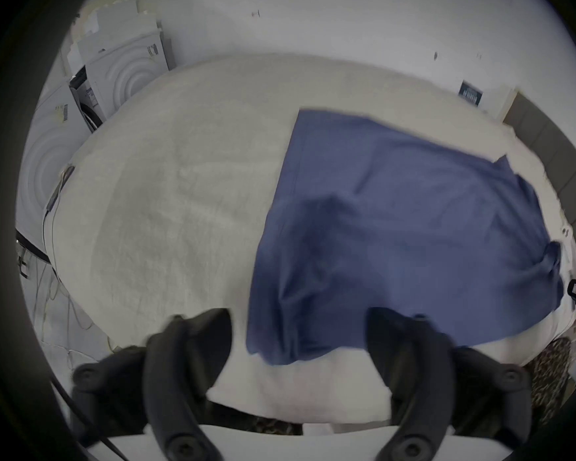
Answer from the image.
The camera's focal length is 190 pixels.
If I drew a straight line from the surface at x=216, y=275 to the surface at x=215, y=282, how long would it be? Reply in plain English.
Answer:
Measured point to point, the surface at x=216, y=275 and the surface at x=215, y=282 are 0.3 inches apart.
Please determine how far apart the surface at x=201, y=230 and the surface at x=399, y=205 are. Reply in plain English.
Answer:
In the real scene, the surface at x=201, y=230 and the surface at x=399, y=205 are separated by 8.7 inches, point to point.
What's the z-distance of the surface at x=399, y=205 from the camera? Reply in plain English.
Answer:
Seen from the camera, the surface at x=399, y=205 lies at a depth of 7.5 inches.
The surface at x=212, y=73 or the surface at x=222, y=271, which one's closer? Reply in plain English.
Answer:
Of the two, the surface at x=222, y=271 and the surface at x=212, y=73, the one nearest the camera is the surface at x=222, y=271.
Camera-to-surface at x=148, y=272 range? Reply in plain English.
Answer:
The distance between the lens and the surface at x=148, y=272 is 6.3 inches.
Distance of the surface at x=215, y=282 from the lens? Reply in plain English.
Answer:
The depth of the surface at x=215, y=282 is 6.2 inches.
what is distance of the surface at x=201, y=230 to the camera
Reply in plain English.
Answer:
In camera coordinates, the surface at x=201, y=230 has a depth of 7.1 inches.
